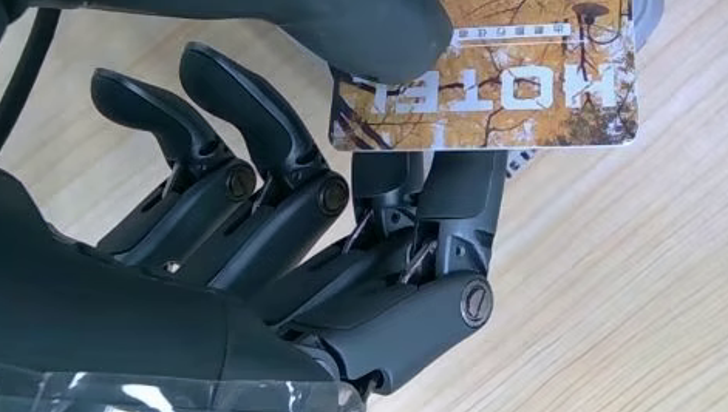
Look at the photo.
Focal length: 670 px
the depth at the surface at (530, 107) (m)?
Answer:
0.131
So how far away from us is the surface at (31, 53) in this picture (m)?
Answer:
0.221
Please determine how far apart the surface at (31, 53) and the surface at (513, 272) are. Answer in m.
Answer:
0.176
